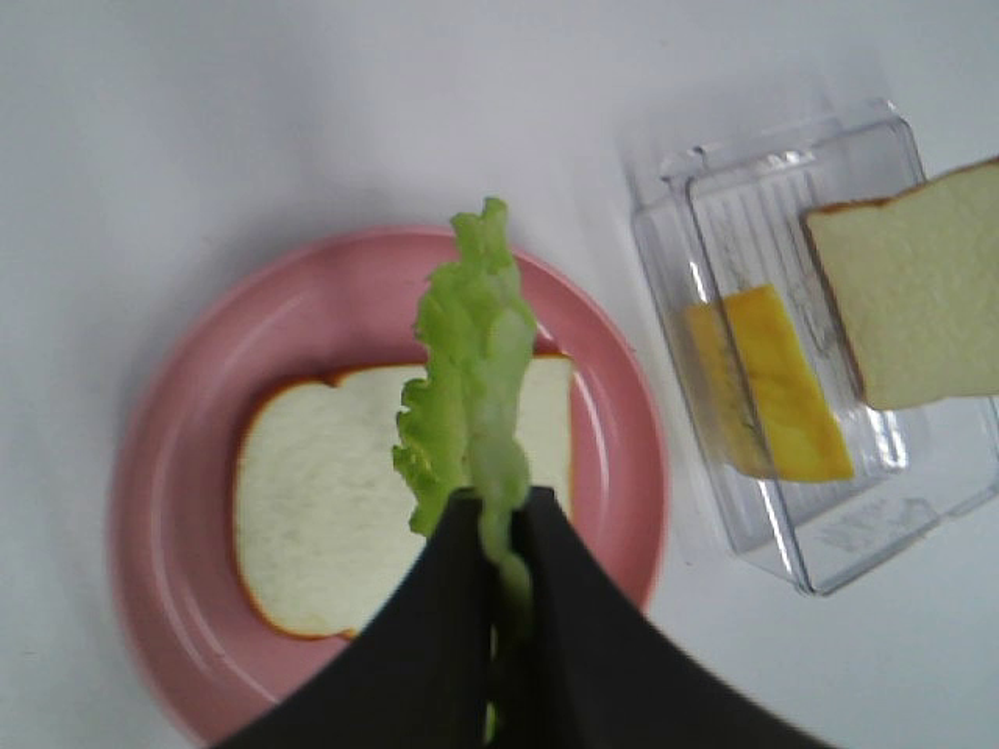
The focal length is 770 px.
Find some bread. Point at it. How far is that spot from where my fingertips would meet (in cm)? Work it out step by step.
Where the fingertips would meet: at (496, 542), depth ≈ 12.1 cm
Bread: at (910, 261), depth ≈ 35.4 cm
Ahead = object depth - fingertip depth = 35.4 - 12.1 = 23.3 cm
Right of the fingertips ≈ 18.8 cm
Down from the fingertips ≈ -6.8 cm
Distance = sqrt(ahead^2 + right^2 + down^2) = sqrt(23.3^2 + 18.8^2 + (-6.8)^2) = 30.7 cm
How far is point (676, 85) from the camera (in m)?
0.375
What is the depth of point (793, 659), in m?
0.376
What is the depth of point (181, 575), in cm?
26.8
